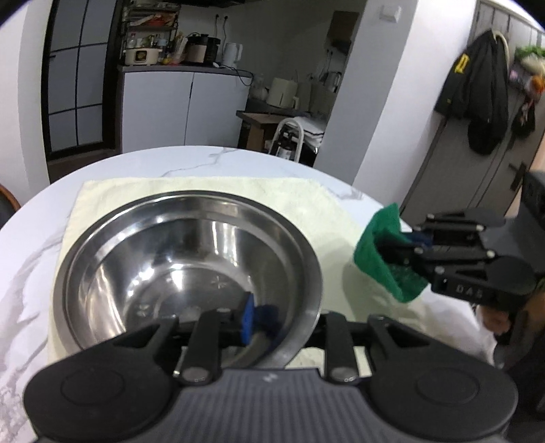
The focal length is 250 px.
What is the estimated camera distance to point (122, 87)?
1143mm

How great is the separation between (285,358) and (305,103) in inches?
87.76

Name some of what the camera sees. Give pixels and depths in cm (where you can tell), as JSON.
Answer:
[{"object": "cream cloth", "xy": [238, 191]}, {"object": "steel bowl", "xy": [191, 262], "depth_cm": 17.0}]

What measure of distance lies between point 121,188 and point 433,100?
5.063ft

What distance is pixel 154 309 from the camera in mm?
144

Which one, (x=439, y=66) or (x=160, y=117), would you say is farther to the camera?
(x=160, y=117)

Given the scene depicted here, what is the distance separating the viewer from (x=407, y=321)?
204mm

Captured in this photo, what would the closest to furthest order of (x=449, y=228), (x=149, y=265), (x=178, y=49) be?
1. (x=149, y=265)
2. (x=449, y=228)
3. (x=178, y=49)

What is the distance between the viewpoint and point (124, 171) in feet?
0.938

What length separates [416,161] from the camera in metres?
1.392

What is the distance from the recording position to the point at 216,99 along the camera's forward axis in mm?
1583

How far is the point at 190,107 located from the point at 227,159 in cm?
148.2

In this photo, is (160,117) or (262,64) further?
(262,64)

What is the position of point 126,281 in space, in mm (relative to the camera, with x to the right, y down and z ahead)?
(-95, 27, 146)

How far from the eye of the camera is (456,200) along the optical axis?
1.351 meters

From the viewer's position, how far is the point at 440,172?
139.5 cm

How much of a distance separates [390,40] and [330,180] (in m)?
0.878

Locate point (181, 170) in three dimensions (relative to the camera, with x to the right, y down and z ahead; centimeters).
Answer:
(-11.9, -9.5, 31.5)
